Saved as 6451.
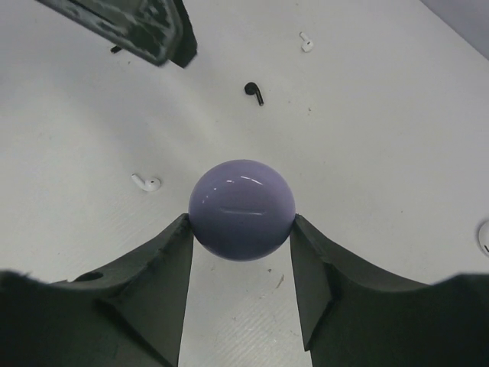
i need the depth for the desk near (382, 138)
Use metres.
roughly 0.386m
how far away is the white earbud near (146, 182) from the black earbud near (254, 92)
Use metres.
roughly 0.173m
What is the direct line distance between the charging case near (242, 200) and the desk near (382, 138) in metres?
roughly 0.323m
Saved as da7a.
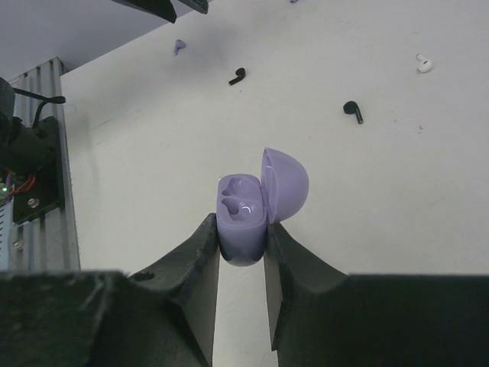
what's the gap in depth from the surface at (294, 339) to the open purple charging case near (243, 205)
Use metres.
roughly 0.062m
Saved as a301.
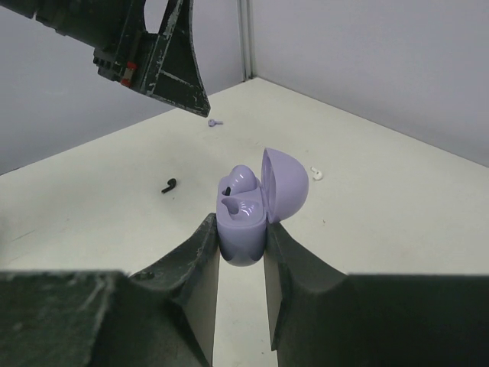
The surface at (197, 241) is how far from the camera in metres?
roughly 0.106m
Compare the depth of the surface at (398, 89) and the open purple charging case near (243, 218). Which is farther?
the surface at (398, 89)
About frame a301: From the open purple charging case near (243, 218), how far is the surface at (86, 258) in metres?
roughly 0.361m
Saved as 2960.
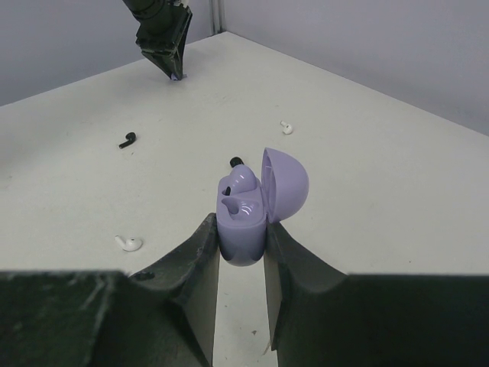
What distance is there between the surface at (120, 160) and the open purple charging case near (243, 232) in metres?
roughly 0.366m
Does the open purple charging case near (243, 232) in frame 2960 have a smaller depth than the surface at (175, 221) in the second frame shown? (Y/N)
Y
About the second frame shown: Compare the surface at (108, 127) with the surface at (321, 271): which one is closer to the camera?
the surface at (321, 271)
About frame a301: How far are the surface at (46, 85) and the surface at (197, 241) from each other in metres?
roughly 0.686m
